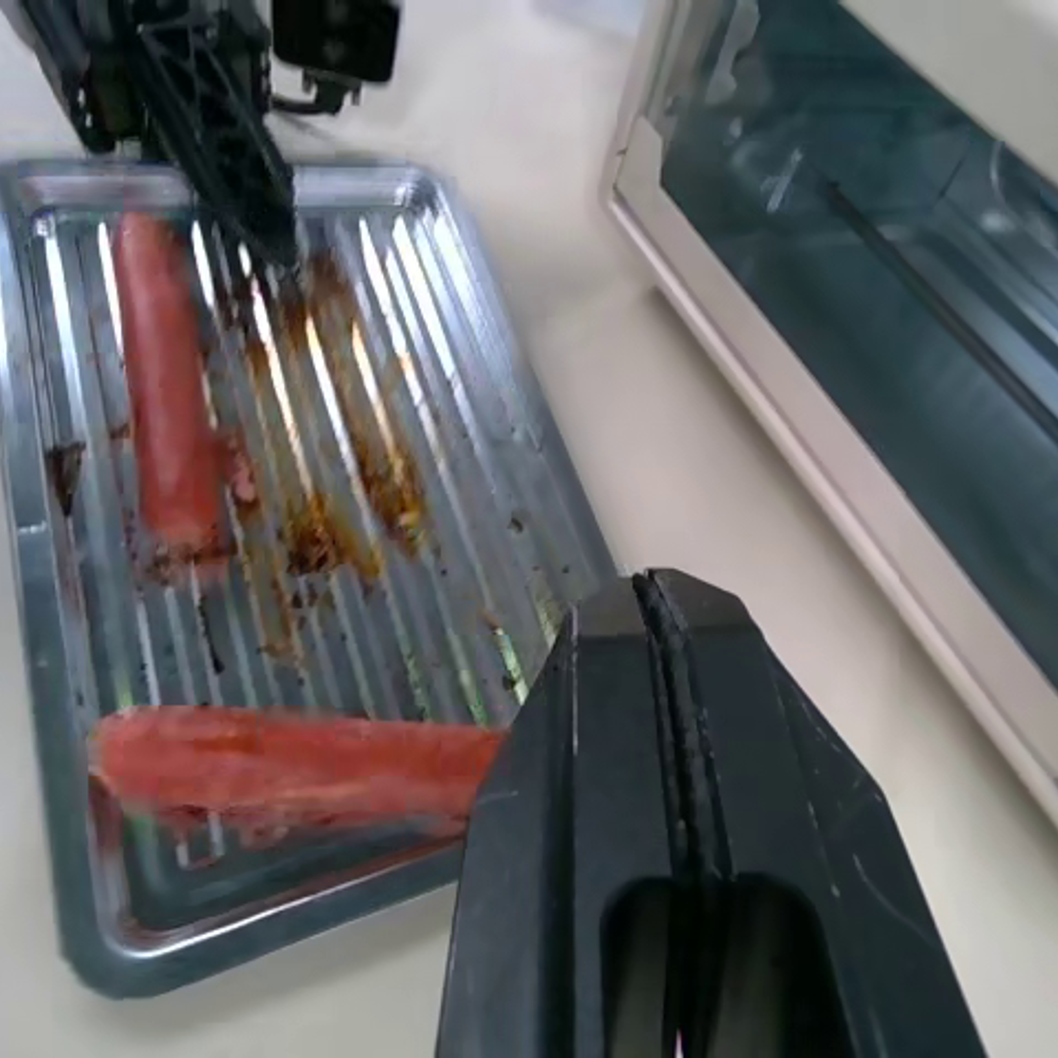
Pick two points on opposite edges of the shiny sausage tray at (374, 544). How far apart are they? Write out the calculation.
Real size ≈ 15.4 cm
Opposite edges: (19, 587), (592, 519)
Size in pixels = sqrt((592 - 19)^2 + (587 - 519)^2) = 577 px
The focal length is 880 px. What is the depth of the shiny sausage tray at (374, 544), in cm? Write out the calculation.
Depth = focal length * real size / size in pixels = 880 * 15.4 / 577 = 23.5 cm
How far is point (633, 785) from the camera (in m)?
0.06
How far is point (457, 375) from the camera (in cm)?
29.7
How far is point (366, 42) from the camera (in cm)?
28.7
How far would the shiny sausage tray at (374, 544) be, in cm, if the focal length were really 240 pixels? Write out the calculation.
Depth = focal length * real size / size in pixels = 240 * 15.4 / 577 = 6.4 cm
